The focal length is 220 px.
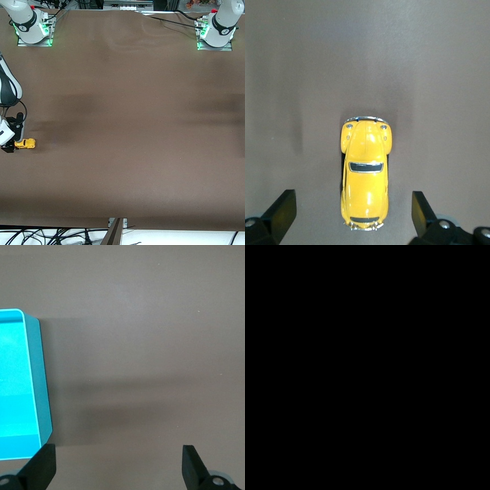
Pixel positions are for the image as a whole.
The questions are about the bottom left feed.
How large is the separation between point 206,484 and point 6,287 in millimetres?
570

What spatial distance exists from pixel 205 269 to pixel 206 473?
0.51 meters

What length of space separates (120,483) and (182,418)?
0.824 feet

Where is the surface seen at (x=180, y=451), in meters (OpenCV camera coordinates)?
(0.160, 0.230, 0.579)

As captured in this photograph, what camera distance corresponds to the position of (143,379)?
1.792 ft

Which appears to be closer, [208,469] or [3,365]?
[3,365]

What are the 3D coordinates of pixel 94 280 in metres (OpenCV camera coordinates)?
(-0.064, -0.205, 0.507)

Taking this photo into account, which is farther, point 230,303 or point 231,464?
point 231,464

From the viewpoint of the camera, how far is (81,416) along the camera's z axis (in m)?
0.56

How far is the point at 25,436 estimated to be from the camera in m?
0.56

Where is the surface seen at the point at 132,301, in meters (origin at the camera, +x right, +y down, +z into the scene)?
(0.025, -0.158, 0.515)

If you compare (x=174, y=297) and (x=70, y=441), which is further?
(x=70, y=441)

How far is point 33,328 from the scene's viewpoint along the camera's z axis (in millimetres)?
471

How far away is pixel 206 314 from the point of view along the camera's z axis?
519mm

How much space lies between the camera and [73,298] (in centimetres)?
51.5

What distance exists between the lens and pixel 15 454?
474 mm

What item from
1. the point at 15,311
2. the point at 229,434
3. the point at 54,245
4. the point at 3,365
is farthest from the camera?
the point at 229,434

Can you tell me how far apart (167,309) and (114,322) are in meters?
0.13

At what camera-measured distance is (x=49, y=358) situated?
538mm

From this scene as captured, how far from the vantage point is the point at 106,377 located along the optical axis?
546 millimetres

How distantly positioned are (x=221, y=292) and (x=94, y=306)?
0.31 meters

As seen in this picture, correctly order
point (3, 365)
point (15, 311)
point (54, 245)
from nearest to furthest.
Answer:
point (15, 311) < point (54, 245) < point (3, 365)

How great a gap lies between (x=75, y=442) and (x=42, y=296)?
377 mm
